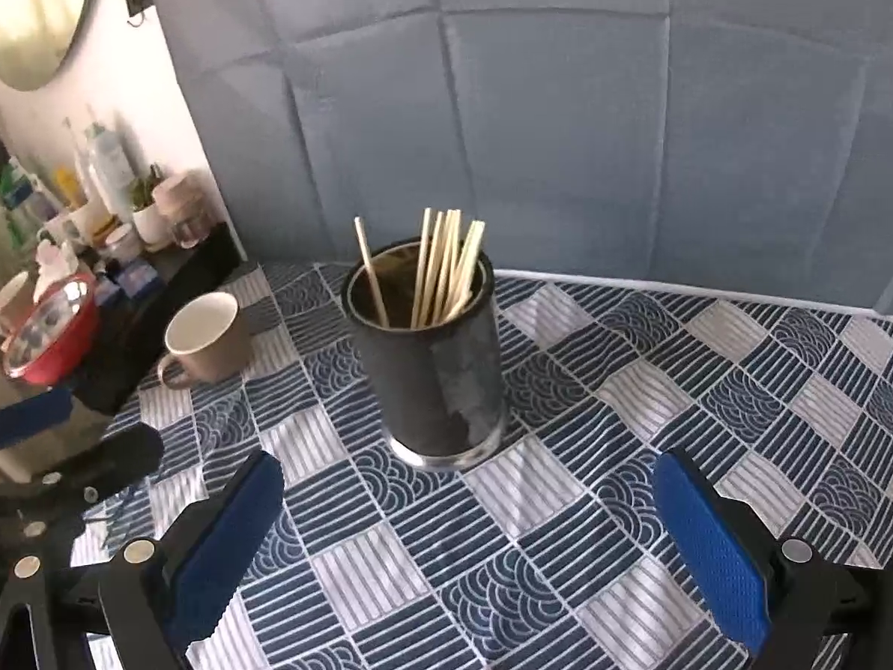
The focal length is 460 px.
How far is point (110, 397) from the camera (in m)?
0.458
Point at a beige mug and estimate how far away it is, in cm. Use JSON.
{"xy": [210, 355], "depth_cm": 45.3}
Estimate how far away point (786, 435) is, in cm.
35.7
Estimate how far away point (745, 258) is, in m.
0.459
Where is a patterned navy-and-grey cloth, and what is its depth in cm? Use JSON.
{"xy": [502, 629], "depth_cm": 28.3}
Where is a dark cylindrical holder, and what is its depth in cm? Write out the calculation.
Location: (435, 379)
Opposite edges: (361, 360), (498, 348)
Size in pixels = √((498 - 361)² + (360 - 348)²) = 138 px
True size ≈ 9.9 cm
Distance = focal length · true size / size in pixels = 460 · 9.9 / 138 = 33.0 cm
